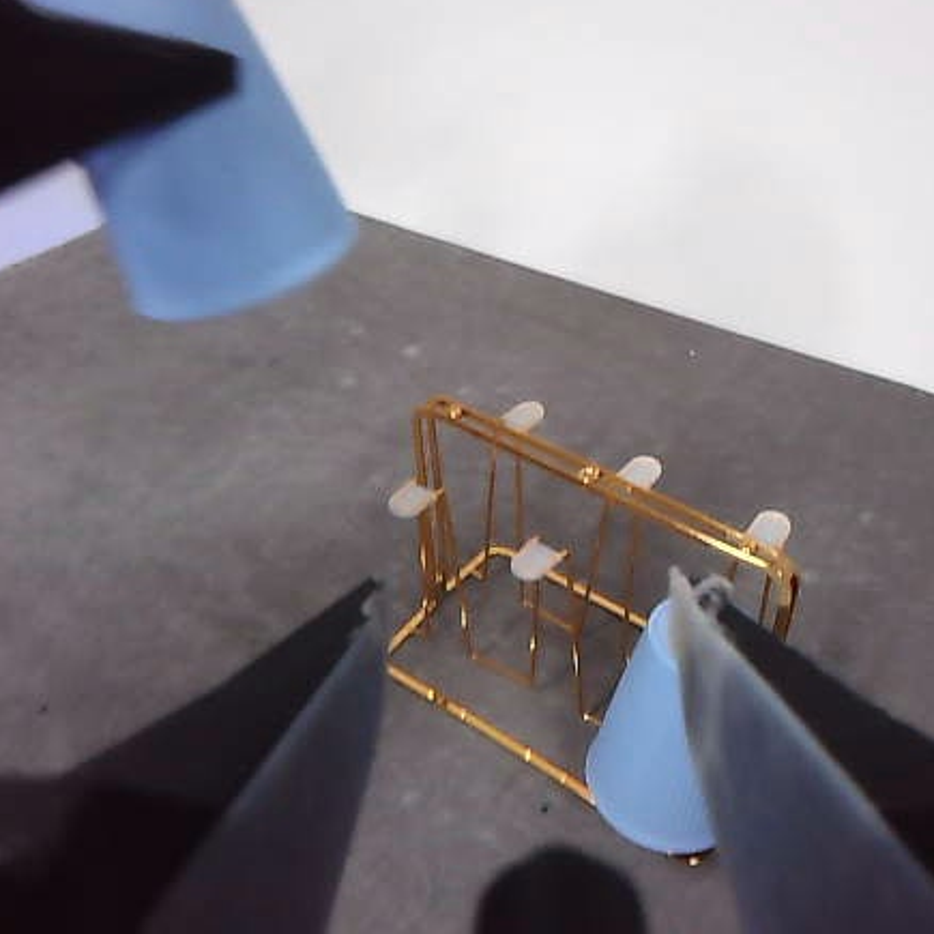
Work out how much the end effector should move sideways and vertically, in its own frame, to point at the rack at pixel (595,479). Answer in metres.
0.025 metres to the right, 0.137 metres down
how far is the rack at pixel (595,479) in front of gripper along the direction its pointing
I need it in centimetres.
33.2 centimetres
